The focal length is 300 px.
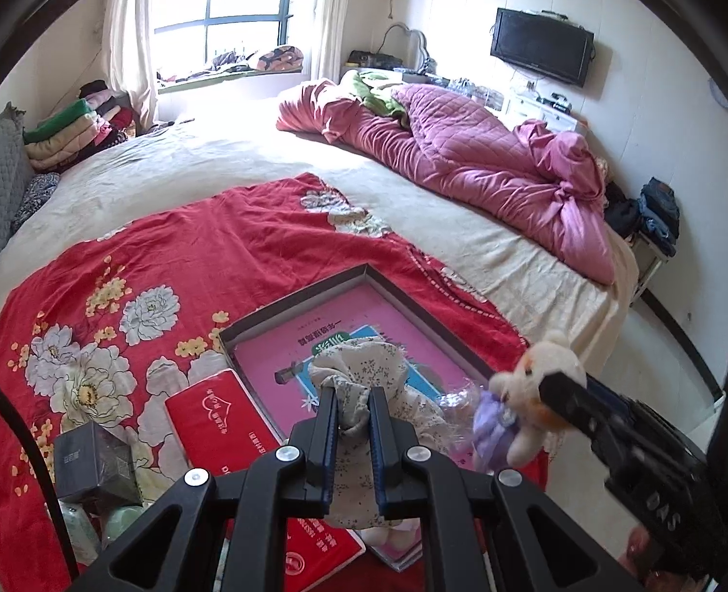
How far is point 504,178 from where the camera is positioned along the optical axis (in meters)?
0.658

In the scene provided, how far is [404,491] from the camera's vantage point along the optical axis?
6.4 cm

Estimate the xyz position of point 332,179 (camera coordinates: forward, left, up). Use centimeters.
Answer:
(70.4, 7.6, 29.4)

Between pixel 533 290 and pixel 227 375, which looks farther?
pixel 533 290

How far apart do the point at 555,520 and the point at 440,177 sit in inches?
29.47

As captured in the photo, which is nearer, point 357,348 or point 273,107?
point 357,348

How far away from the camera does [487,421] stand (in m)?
0.160

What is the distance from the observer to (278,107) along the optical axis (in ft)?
3.067

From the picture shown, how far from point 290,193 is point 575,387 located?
616 mm

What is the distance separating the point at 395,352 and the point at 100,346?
415 mm

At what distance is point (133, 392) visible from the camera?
0.856 ft

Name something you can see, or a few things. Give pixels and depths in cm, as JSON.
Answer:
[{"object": "red floral blanket", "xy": [164, 252], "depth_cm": 44.6}, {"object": "crumpled white floral-print cloth", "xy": [363, 368], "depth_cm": 13.4}]

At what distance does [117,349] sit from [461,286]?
20.13 inches

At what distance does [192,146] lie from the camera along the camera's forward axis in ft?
2.951

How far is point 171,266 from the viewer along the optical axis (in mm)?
422

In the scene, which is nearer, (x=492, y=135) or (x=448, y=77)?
(x=492, y=135)

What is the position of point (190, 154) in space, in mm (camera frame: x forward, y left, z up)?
(831, 599, 512)

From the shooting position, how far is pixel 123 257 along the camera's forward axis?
412mm
